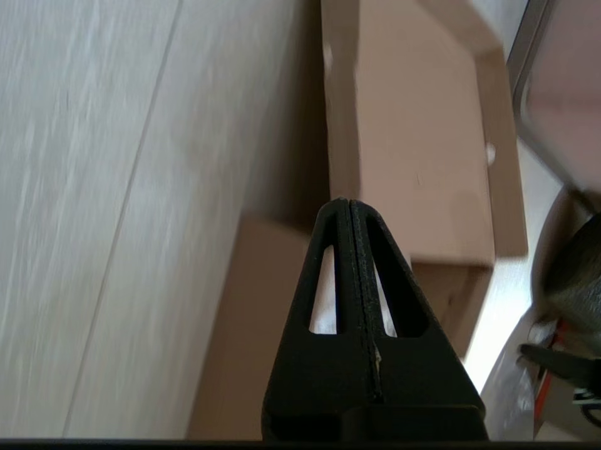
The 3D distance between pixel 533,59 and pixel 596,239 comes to 17.8 inches.
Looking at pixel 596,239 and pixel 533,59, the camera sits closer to pixel 533,59.
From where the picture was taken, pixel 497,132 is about 19.1 inches away.
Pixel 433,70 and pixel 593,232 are 25.5 inches apart.
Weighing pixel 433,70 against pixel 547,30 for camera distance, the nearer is pixel 433,70.
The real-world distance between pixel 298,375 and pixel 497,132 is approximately 19.6 inches.
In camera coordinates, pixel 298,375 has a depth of 2.9 inches.
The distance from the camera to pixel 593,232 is 32.6 inches.
